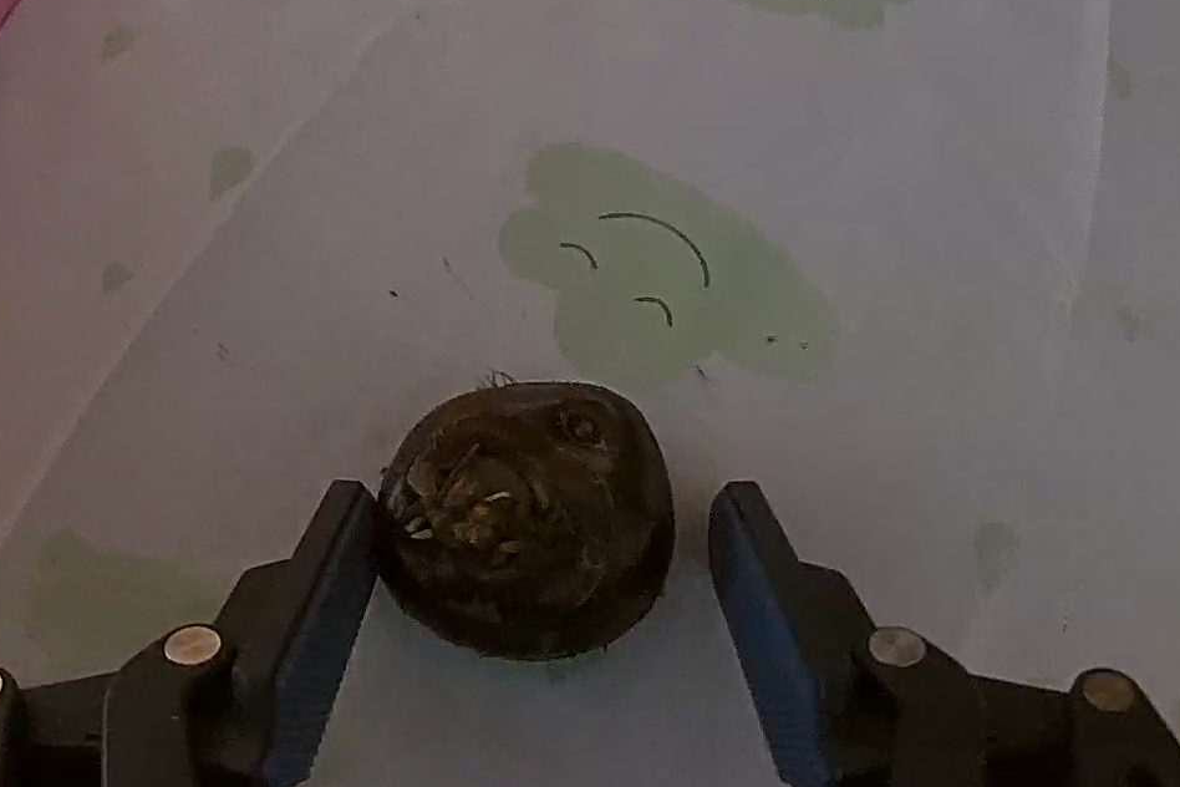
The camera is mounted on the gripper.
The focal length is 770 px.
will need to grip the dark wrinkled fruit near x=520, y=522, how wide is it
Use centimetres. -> 4.4 centimetres.
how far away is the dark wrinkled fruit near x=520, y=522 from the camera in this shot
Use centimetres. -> 10.1 centimetres.
